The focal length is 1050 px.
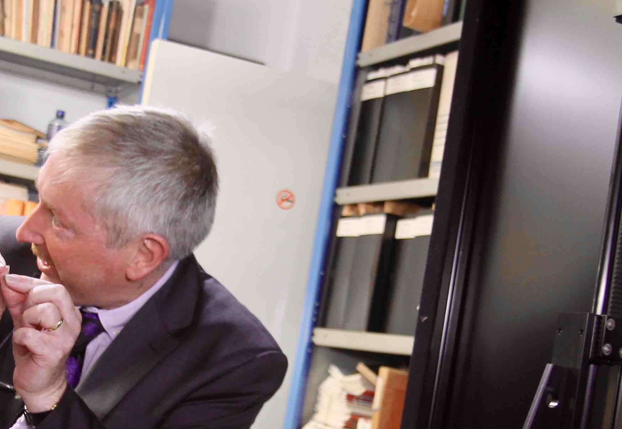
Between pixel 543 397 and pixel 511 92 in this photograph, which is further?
pixel 511 92

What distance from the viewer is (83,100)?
4125mm

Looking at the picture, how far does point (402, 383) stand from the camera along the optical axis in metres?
2.89

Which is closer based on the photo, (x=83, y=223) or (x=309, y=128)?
(x=83, y=223)

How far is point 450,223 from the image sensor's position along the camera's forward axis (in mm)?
1632

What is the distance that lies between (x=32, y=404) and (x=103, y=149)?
0.52 metres

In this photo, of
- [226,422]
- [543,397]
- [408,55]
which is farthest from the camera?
[408,55]

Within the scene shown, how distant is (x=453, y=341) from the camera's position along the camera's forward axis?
1.61 metres

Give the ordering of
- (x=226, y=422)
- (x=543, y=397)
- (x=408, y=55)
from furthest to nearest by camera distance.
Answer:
1. (x=408, y=55)
2. (x=226, y=422)
3. (x=543, y=397)

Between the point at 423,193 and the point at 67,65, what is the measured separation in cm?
146

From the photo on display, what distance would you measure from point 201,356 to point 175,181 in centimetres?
28

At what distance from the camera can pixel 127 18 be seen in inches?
151

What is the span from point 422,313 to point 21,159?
2370 millimetres

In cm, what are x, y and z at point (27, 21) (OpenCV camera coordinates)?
(-100, -68, 367)

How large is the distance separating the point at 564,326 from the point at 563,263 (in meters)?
0.30

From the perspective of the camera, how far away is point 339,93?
132 inches

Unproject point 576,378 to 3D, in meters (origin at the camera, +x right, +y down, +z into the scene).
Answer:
(0.30, 0.19, 1.21)

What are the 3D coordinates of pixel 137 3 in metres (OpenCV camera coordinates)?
(-0.65, -0.78, 3.94)

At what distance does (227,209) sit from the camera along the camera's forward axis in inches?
135

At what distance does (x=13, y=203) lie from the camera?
352 cm

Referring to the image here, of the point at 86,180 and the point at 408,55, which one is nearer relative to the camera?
the point at 86,180

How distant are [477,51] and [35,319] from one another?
871 mm

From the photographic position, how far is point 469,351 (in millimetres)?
1602
